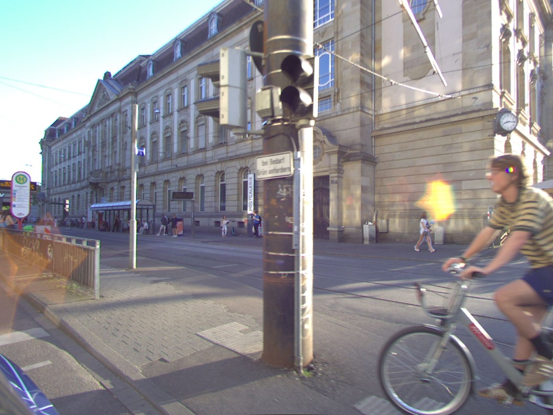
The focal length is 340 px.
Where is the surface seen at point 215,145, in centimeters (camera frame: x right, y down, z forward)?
(-547, -539, 3121)

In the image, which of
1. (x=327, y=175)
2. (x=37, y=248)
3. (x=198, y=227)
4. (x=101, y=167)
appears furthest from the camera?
(x=101, y=167)

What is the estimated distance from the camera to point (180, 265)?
38.7 feet

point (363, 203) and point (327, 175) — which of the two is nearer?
point (363, 203)

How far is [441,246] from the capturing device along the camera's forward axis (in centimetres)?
1586

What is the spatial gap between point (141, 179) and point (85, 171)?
69.8 feet

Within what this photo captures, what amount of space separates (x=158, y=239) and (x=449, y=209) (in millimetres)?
20293

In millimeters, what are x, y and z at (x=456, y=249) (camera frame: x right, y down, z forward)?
(7533, 1729, 14120)

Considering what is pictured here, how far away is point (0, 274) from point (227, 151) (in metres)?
21.6

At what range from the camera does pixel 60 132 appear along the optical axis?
252ft

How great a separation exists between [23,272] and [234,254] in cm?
808

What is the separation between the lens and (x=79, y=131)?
6090cm

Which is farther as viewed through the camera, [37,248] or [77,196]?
[77,196]

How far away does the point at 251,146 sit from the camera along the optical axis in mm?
27400

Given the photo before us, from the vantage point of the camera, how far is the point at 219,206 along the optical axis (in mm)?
31236

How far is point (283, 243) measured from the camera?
70.5 feet

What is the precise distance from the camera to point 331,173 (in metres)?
19.9

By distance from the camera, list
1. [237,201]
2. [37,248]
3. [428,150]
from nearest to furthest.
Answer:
[37,248]
[428,150]
[237,201]

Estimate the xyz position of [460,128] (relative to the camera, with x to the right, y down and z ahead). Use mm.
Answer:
(9178, -3834, 16769)

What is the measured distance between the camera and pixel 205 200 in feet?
105

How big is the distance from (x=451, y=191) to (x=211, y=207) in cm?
2045

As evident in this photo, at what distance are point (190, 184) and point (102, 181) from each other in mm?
21136

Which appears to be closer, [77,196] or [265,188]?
[265,188]
